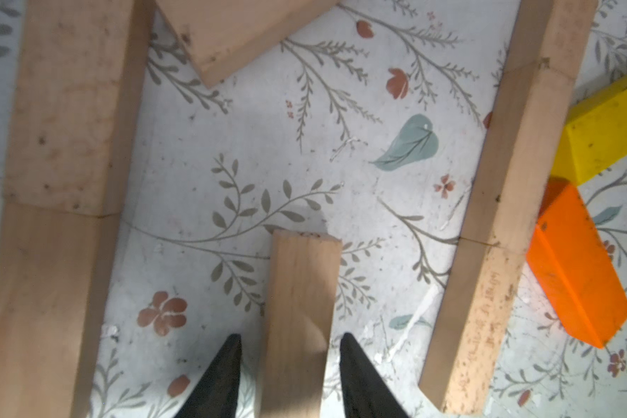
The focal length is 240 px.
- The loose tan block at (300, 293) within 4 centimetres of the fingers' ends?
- yes
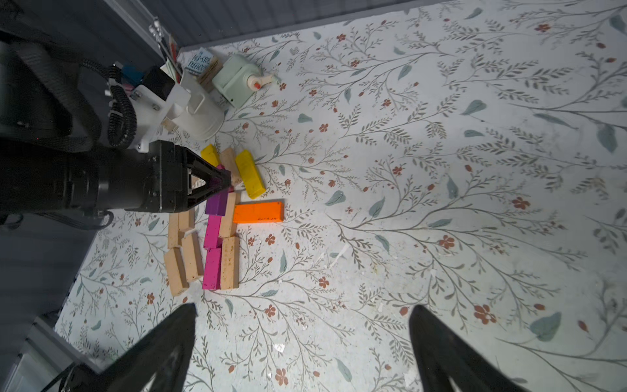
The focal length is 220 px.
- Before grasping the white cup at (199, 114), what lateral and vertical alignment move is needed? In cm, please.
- Translate 20.6 centimetres to the left and 2.2 centimetres up.
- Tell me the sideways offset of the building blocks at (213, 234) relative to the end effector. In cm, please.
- 16.0 centimetres to the left to line up with the building blocks at (213, 234).
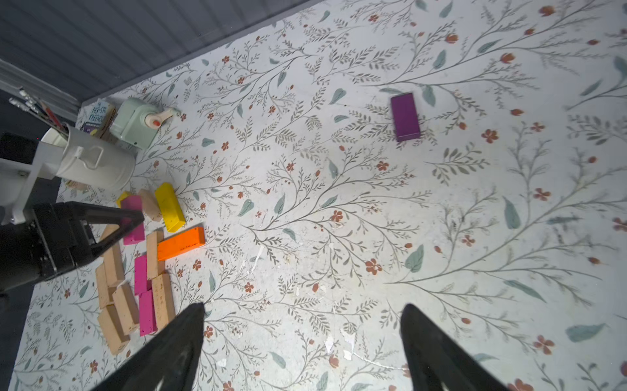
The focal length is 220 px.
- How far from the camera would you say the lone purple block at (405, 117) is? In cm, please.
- I'd estimate 29.9 centimetres.
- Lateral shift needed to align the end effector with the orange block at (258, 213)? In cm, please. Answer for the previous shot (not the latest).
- That's 7.7 centimetres to the left.
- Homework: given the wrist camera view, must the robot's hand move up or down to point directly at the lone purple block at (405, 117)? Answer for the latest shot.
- The answer is up.
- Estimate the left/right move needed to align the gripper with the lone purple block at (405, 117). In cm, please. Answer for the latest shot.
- About 13.6 centimetres to the right.
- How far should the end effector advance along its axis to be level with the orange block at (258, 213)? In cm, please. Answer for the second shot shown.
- I'd say 24.8 centimetres.
